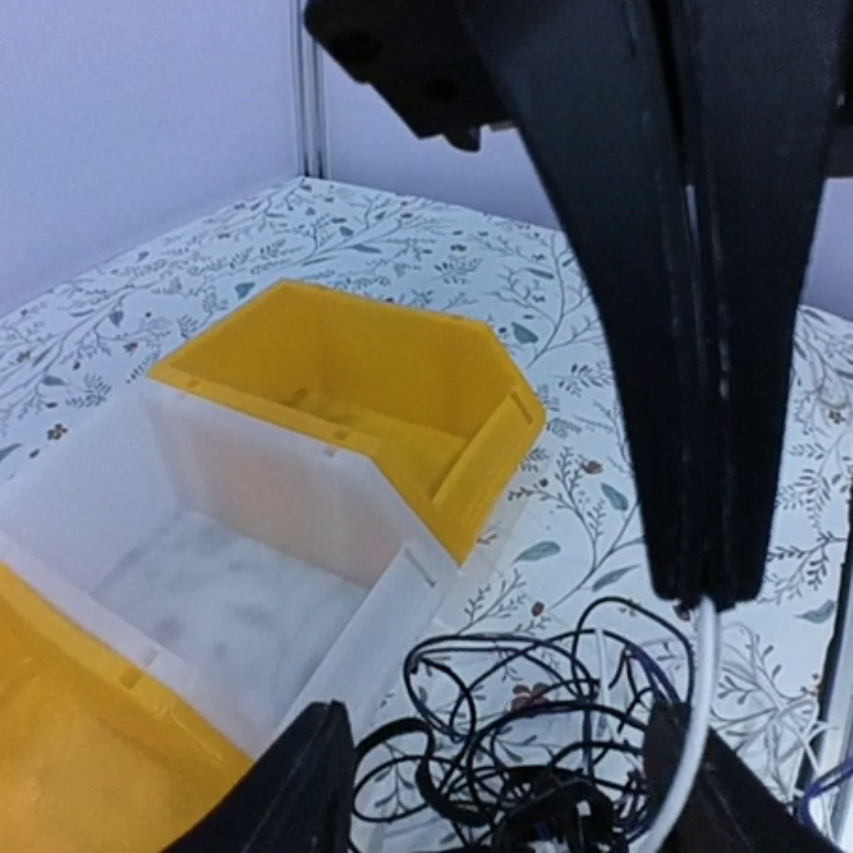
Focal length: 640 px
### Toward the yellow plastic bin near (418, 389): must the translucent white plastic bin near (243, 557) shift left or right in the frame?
right

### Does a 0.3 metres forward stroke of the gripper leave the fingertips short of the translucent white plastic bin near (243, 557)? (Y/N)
N

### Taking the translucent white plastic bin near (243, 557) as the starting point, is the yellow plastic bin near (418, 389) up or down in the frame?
up

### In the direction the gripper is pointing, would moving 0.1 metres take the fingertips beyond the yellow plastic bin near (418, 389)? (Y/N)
N

